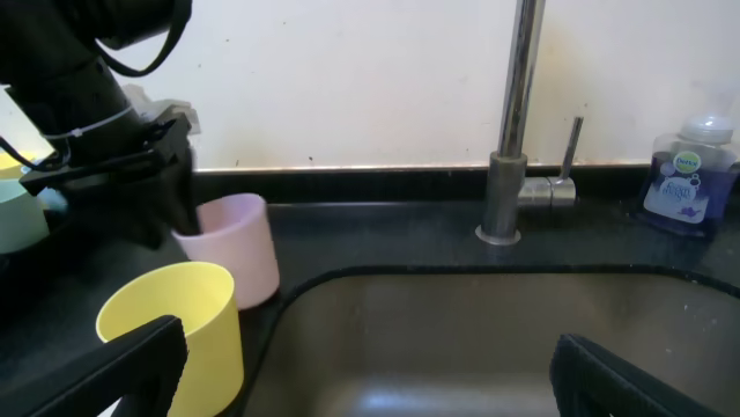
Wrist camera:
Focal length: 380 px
Fingertips to the faucet located at (516, 116), what's the distance?
Options: 17.6cm | 10.0cm | 5.7cm | 31.1cm
31.1cm
Fingertips to the blue soap bottle located at (690, 174), what's the distance?
Options: 44.0cm | 21.4cm
44.0cm
